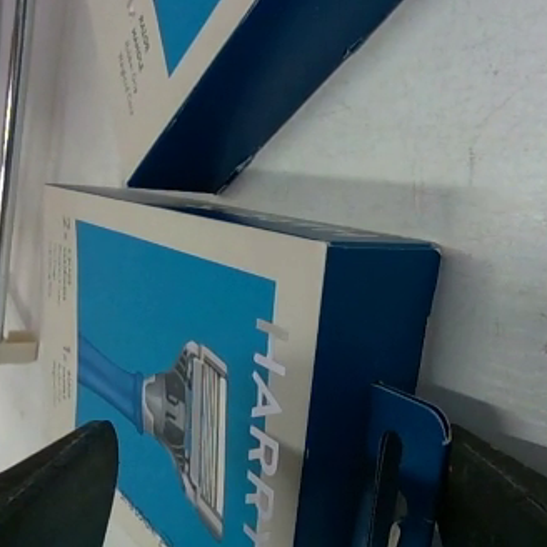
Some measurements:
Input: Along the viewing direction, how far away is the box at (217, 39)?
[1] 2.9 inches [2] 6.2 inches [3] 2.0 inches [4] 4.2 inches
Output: [2]
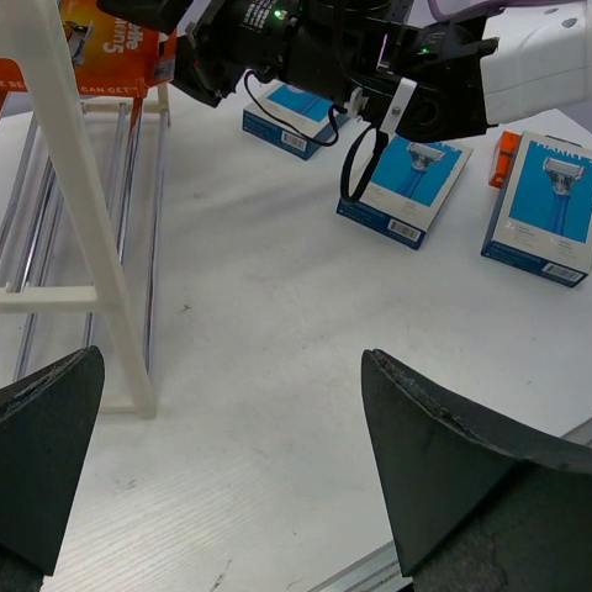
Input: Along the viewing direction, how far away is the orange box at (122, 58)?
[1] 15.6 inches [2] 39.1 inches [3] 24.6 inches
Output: [1]
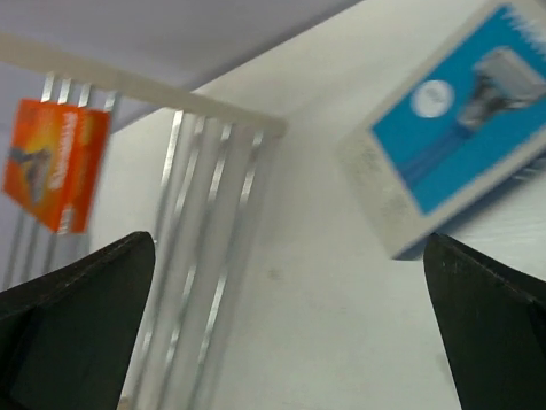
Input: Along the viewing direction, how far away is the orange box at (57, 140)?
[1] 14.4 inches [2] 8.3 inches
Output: [1]
